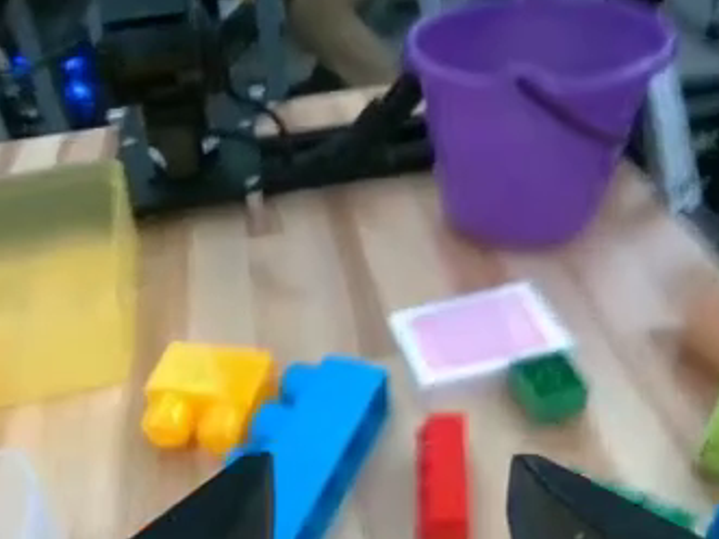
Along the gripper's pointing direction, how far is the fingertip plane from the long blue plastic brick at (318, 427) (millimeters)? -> around 232 millimeters
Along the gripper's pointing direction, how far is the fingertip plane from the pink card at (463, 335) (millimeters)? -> around 303 millimeters
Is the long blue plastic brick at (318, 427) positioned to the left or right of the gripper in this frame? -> left
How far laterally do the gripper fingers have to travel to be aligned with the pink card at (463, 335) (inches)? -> right: 2.6 inches
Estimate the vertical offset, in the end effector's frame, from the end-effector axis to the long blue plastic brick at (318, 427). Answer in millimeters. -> down: 96 millimeters
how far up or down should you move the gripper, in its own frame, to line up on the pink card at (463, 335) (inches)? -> down: 2.7 inches
